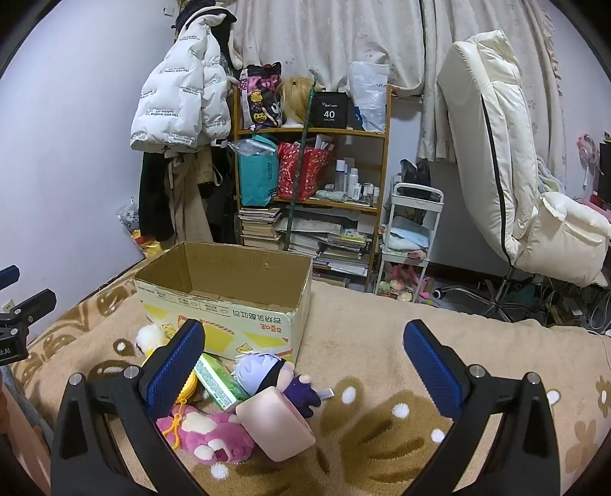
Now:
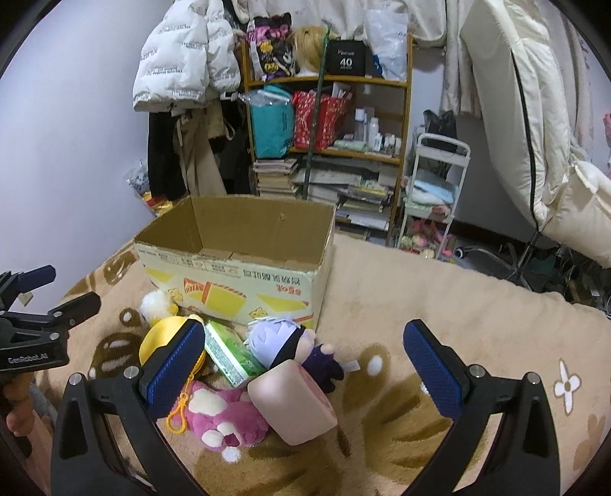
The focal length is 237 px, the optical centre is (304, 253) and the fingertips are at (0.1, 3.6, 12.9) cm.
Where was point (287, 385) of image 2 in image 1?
[271, 407]
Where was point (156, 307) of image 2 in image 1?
[152, 339]
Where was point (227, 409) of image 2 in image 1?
[217, 429]
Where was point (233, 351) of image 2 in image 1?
[223, 379]
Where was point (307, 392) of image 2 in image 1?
[288, 414]
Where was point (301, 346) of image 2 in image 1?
[282, 376]
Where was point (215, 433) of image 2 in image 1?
[207, 448]
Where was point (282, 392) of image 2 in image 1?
[266, 413]
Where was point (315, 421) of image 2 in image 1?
[296, 439]
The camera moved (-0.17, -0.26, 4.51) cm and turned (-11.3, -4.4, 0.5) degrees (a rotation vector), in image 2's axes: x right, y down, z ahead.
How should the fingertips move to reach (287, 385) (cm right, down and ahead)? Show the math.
Same point in image 1: (271, 407)
Lens distortion: too large to triangulate
Estimated depth ≈ 18.0 cm
Right of the camera ≈ -1.5 cm
Down from the camera ≈ 11.4 cm
Offset = (right, down, depth) − fingertips = (-1.5, 11.4, 18.0) − (0.1, 3.6, 12.9) = (-1.6, 7.8, 5.1) cm
Between the fingers? no
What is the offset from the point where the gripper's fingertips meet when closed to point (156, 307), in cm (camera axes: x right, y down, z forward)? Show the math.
Same point in image 1: (152, 339)
Lens distortion: too large to triangulate
Estimated depth ≈ 25.8 cm
Right of the camera ≈ -19.2 cm
Down from the camera ≈ 7.1 cm
Offset = (right, down, depth) − fingertips = (-19.2, 7.1, 25.8) − (0.1, 3.6, 12.9) = (-19.3, 3.5, 12.9) cm
Between the fingers? no
